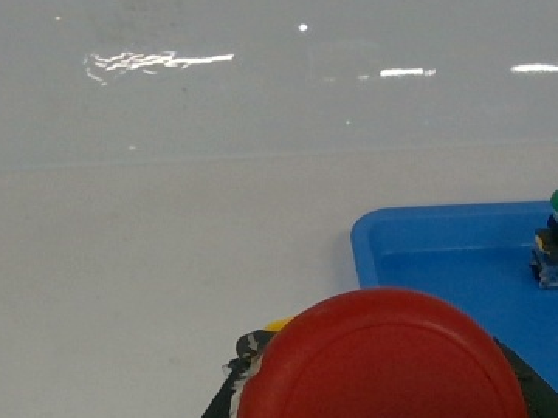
Give me the range from the camera to the tray at 375,250. In cm, please.
Answer:
It's 49.8 cm away.
Estimate the camera's range to pixel 76,355. In cm, please.
Answer:
44.8 cm or so.
What is the depth value of pixel 214,206 in cm?
Answer:
Approximately 57.5 cm.
Pixel 103,140 nearer to the lens than pixel 87,355? Reply YES or NO.
Answer:
NO
which is nearer, pixel 68,84 or pixel 101,282
Answer:
Pixel 101,282 sits closer.
Camera distance of pixel 313,137 in cm?
Answer:
64.4 cm from the camera.
